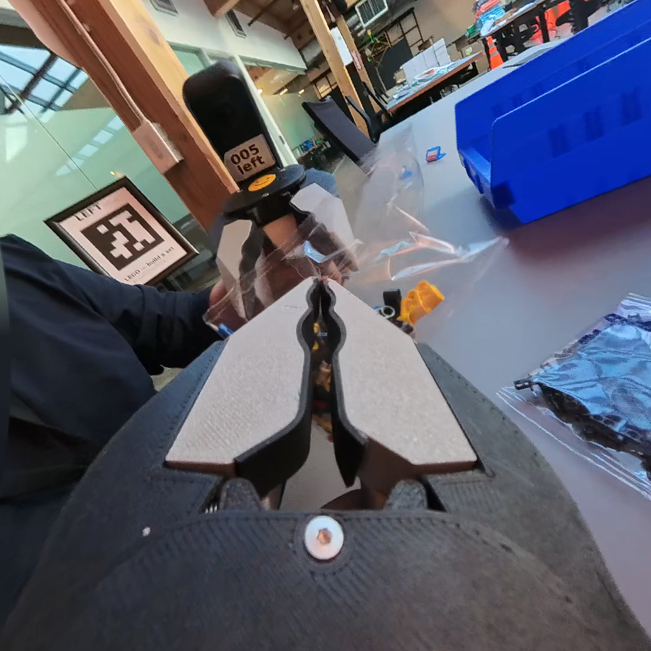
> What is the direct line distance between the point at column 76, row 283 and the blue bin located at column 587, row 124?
About 52.0 centimeters apart.
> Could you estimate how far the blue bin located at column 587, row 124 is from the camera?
Approximately 25.1 centimeters.
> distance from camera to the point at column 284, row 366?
Around 8.8 centimeters.
